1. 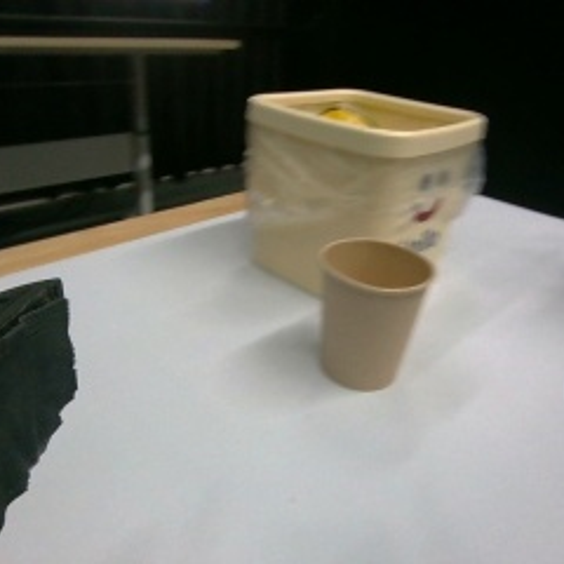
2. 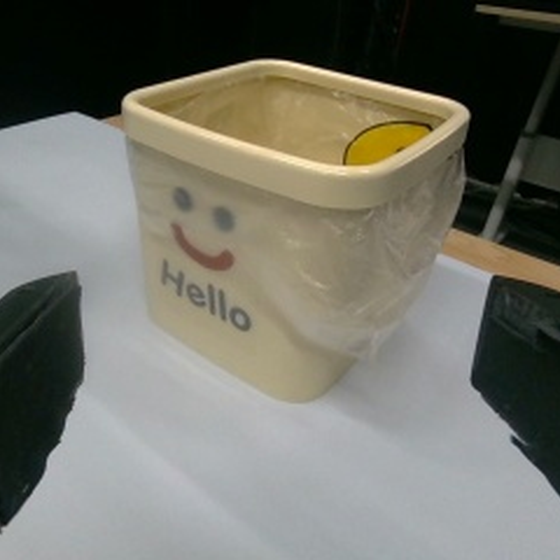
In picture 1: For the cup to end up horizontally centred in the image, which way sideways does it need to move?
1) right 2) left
2
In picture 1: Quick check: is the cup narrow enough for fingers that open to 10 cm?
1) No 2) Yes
2
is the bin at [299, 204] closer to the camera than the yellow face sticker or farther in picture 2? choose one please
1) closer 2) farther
1
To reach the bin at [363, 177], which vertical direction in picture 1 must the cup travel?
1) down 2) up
2
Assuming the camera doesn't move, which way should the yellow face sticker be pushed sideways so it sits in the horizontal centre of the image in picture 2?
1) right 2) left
2
